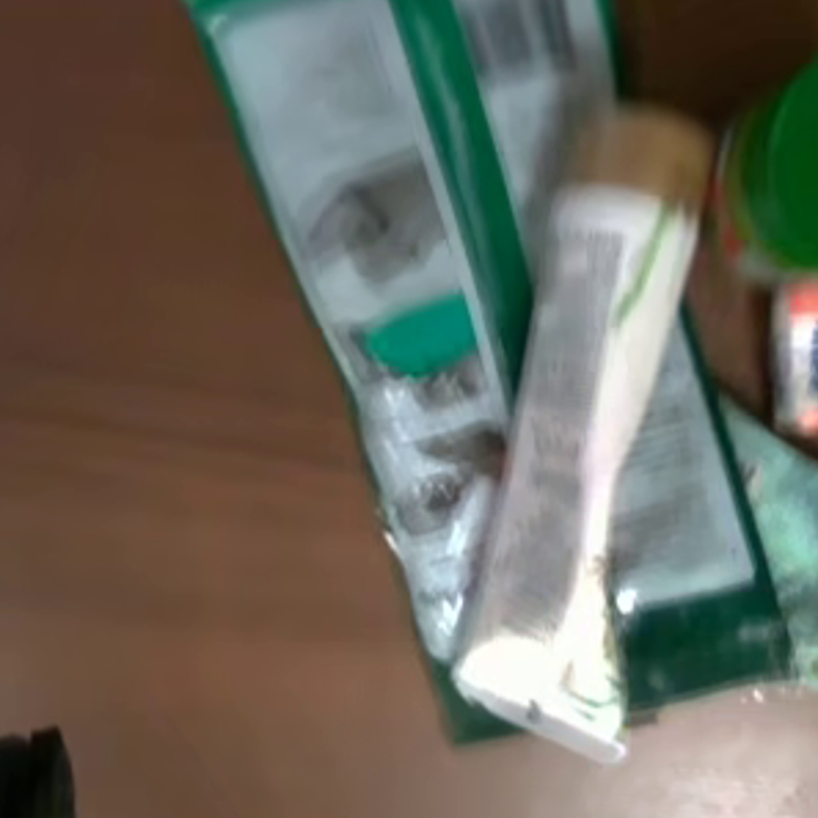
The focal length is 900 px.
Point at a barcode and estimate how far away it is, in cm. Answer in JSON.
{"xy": [519, 31], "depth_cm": 30.3}
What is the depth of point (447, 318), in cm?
31.5
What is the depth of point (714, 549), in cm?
32.3
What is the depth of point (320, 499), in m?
0.347
